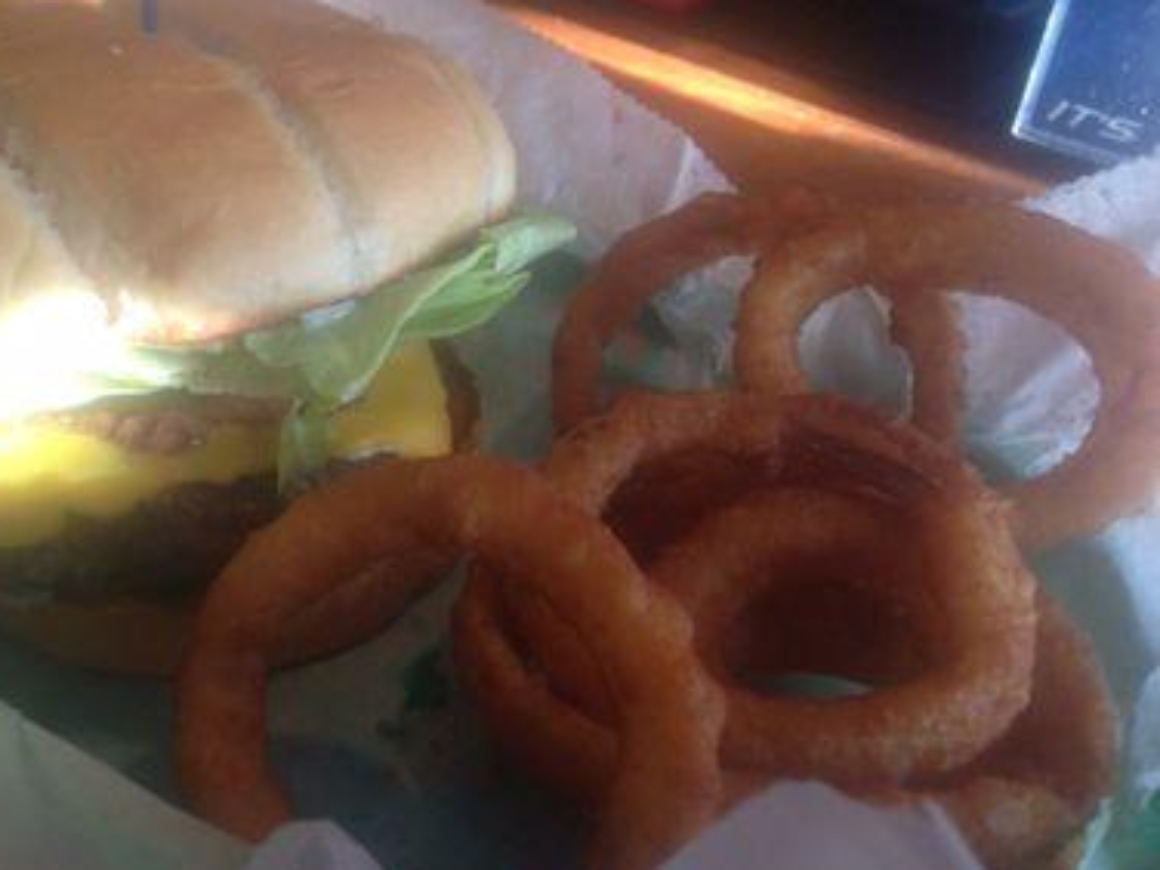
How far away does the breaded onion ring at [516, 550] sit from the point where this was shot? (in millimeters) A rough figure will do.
338 mm
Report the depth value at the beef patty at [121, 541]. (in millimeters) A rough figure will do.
386 mm
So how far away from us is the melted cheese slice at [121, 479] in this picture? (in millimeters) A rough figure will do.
383 mm
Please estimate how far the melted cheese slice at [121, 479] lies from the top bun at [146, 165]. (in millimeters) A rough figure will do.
50 mm
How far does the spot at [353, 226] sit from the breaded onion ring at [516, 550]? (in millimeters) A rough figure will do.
78 mm
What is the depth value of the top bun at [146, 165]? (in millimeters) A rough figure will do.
379 mm
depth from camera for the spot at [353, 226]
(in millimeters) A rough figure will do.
393 mm
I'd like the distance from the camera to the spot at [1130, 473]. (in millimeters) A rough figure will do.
392 mm
